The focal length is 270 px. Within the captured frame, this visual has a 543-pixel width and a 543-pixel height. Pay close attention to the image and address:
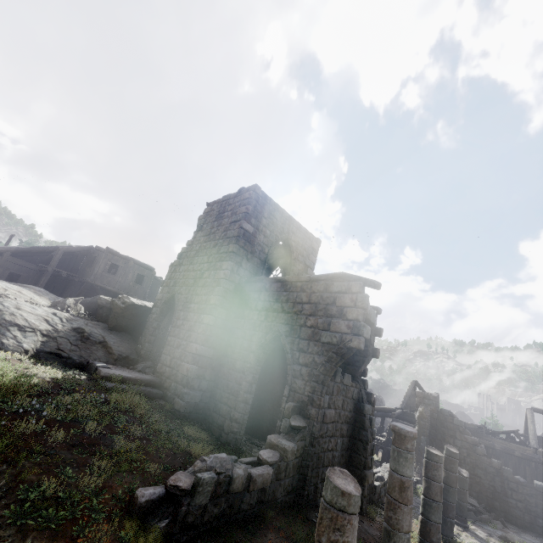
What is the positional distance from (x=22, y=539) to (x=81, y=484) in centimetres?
113

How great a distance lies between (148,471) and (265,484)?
2.60m

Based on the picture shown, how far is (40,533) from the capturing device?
12.6 feet

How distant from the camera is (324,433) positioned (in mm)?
8438

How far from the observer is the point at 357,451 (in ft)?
31.4

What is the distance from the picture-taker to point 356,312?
820 centimetres

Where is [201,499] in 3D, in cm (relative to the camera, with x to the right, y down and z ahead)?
(-127, 412, 491)

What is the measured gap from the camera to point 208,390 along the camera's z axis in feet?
35.9

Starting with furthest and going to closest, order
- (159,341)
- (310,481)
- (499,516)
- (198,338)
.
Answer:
(499,516)
(159,341)
(198,338)
(310,481)

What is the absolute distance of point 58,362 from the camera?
37.2ft

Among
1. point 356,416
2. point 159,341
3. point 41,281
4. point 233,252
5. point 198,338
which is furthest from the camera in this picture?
point 41,281

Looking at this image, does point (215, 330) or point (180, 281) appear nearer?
point (215, 330)

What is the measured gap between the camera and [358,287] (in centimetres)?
851

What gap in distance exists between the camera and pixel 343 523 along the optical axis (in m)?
3.58

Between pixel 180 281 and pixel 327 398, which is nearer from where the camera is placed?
pixel 327 398

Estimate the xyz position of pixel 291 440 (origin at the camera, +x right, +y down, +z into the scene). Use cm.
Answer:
(54, 461, 739)

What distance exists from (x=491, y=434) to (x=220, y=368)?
2556 centimetres

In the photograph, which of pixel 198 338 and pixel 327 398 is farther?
pixel 198 338

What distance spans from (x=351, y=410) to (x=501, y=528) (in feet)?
40.4

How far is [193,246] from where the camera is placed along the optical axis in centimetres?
1515

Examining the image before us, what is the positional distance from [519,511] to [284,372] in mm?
15666

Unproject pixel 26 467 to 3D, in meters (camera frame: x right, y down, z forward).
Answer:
(-4.26, 3.41, 4.73)

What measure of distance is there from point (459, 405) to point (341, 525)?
3205 inches
